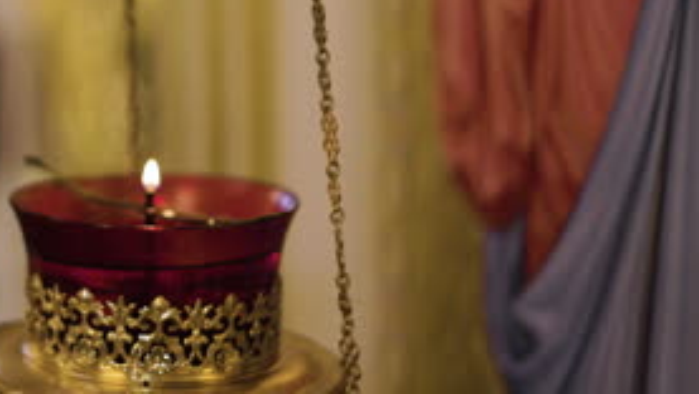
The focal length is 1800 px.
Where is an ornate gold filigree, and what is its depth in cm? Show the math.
Location: (152, 337)
Edge pixels: (29, 332), (278, 342)
Size in pixels = √((278 - 29)² + (342 - 332)²) = 249 px
Actual size ≈ 8.3 cm
Depth = focal length · actual size / size in pixels = 1800 · 8.3 / 249 = 60.0 cm
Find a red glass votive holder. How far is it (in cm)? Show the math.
Location: (162, 251)
Edge pixels: (23, 233), (283, 241)
Size in pixels = √((283 - 23)² + (241 - 233)²) = 260 px
Actual size ≈ 8.7 cm
Depth = focal length · actual size / size in pixels = 1800 · 8.7 / 260 = 60.2 cm
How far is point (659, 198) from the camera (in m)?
0.624
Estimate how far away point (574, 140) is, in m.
0.655
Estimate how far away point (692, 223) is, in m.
0.609
